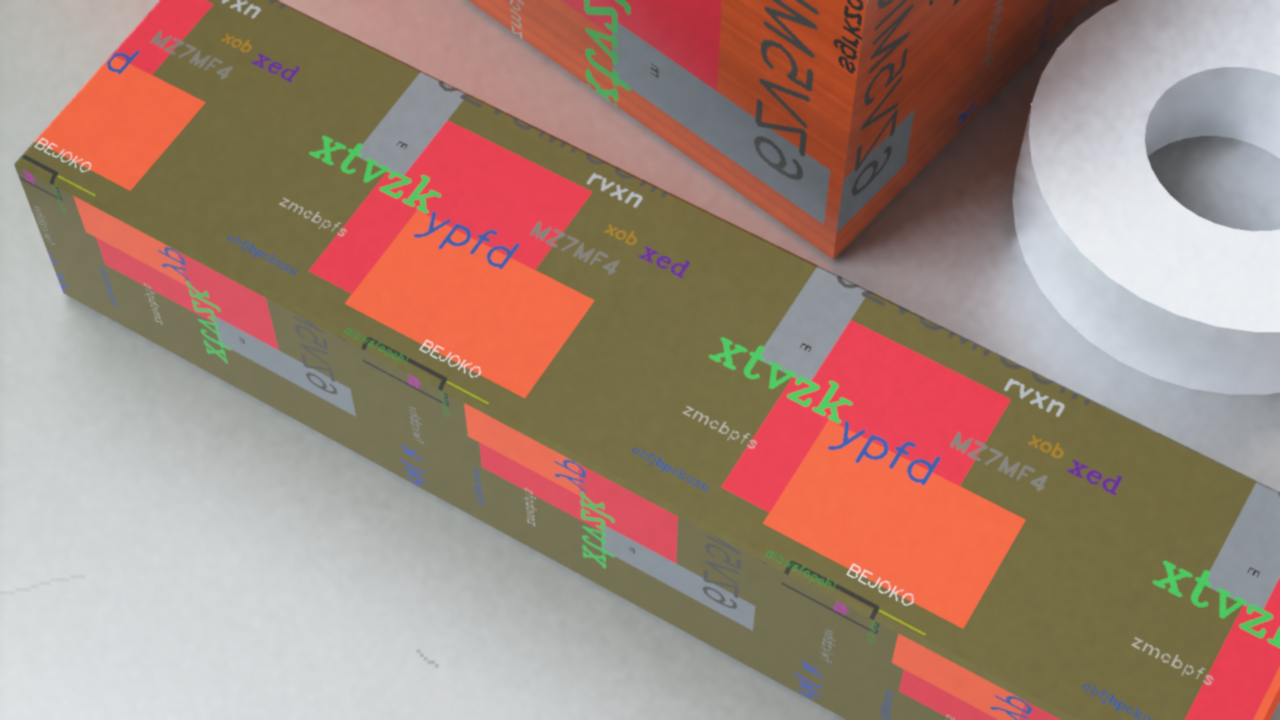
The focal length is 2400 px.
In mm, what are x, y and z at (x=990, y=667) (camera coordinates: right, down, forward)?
(46, 40, 315)

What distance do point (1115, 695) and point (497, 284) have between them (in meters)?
0.10

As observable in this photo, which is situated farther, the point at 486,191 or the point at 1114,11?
the point at 1114,11

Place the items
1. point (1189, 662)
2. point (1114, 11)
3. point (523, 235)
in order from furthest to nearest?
1. point (1114, 11)
2. point (523, 235)
3. point (1189, 662)

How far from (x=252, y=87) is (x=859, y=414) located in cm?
10.6

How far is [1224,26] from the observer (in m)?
0.39

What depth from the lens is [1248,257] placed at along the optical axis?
14.58 inches

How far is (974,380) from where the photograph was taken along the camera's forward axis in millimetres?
338

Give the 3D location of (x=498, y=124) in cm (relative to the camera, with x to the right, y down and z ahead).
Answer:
(-2.1, -3.5, 36.0)

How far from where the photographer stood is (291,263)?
34.7cm

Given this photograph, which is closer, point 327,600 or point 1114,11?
point 327,600

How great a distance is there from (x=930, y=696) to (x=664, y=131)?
0.384 ft

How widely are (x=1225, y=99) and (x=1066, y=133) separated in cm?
3.3

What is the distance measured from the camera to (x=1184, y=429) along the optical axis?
0.38 m

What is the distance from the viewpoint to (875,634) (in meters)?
0.32

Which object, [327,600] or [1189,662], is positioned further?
[327,600]

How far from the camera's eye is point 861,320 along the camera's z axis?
1.124 ft

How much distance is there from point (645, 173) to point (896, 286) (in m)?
0.05

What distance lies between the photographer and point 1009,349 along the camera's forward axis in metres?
0.38

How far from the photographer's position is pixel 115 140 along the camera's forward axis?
0.36 metres

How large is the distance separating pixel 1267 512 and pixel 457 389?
113 mm

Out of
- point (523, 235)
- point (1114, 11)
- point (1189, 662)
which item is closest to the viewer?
point (1189, 662)

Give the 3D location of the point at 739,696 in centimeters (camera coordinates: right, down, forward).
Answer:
(1.5, 4.9, 35.4)
